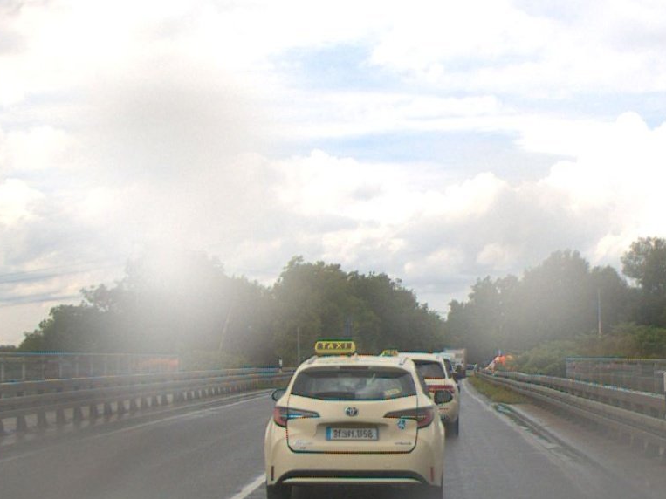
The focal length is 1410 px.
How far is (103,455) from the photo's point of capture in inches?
810

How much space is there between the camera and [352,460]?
42.3ft

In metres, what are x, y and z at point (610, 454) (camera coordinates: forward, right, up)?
(19.72, 3.95, -2.76)

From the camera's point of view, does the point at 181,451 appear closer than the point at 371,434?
No

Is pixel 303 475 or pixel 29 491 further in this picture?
pixel 29 491

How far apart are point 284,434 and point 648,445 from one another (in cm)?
891

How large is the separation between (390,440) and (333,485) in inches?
25.8

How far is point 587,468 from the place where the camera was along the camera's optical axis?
18.3 meters

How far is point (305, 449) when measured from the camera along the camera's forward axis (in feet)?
42.6

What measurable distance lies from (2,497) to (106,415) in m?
16.8

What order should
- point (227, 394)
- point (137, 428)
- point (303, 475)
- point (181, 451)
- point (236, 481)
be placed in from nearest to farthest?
point (303, 475) < point (236, 481) < point (181, 451) < point (137, 428) < point (227, 394)

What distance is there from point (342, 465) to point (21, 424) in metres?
13.4

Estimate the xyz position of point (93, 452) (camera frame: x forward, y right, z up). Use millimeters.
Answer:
(21418, -3587, -2914)

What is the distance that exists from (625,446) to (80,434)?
996 centimetres

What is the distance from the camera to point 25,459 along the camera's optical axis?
789 inches

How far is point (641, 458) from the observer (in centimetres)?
1855

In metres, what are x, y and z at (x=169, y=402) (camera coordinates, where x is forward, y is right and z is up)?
(38.36, -4.39, -3.94)

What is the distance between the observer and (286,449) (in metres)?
13.0

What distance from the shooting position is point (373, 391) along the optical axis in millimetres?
15051

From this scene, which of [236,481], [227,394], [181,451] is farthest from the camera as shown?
[227,394]

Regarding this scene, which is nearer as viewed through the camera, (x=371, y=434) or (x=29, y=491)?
(x=371, y=434)

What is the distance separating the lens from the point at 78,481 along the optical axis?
54.6 feet

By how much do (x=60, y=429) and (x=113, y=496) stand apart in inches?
454
